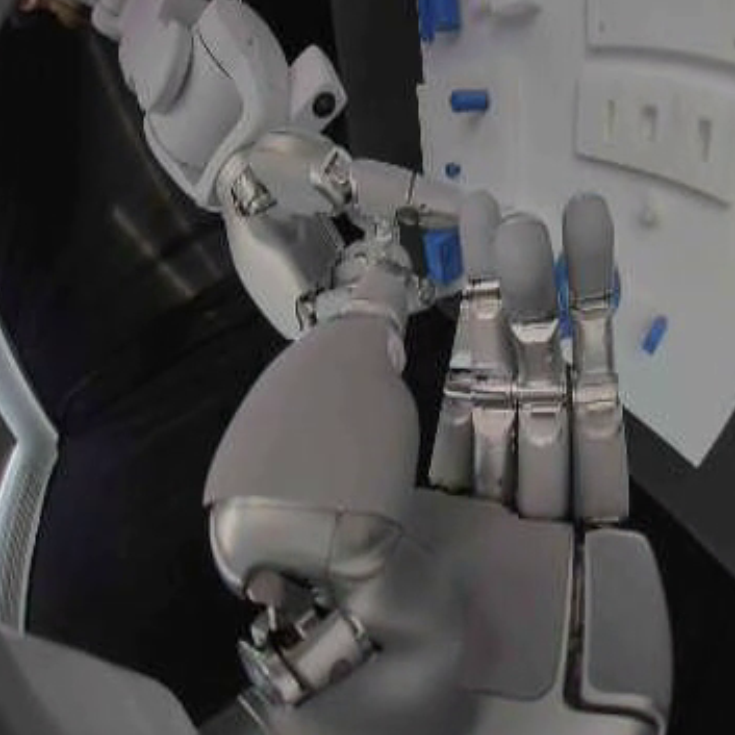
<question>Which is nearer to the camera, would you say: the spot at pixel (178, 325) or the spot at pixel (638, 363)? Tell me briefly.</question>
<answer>The spot at pixel (638, 363) is nearer the lens.</answer>
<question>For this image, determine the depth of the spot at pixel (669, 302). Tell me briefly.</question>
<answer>Depth: 11.5 cm.</answer>
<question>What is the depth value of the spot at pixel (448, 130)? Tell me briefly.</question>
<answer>That's 24.5 cm.</answer>
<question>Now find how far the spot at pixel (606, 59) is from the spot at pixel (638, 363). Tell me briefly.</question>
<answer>18.5 cm or so.</answer>
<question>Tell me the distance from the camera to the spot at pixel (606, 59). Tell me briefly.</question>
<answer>It's 8.9 cm away.</answer>
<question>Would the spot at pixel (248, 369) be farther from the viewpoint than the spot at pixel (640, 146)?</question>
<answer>yes</answer>
